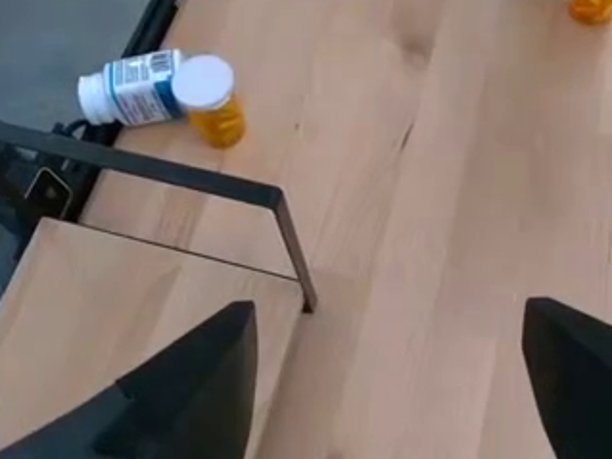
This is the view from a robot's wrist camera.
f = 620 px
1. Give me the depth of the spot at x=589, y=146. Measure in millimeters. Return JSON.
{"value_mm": 468}
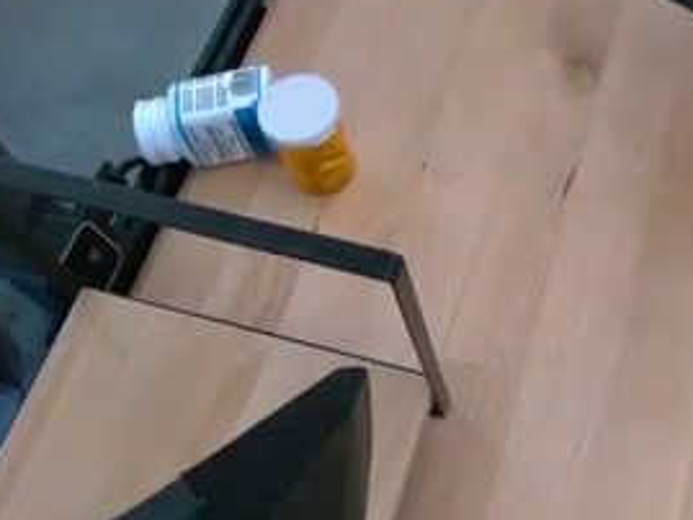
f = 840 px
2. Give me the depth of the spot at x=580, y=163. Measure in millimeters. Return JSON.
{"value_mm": 488}
